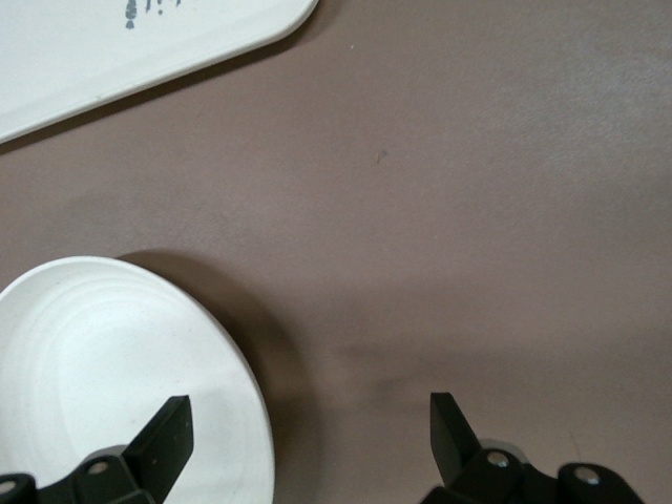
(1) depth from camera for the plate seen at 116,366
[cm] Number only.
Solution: 22.9
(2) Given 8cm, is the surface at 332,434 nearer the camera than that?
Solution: no
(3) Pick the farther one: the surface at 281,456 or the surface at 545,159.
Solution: surface at 281,456
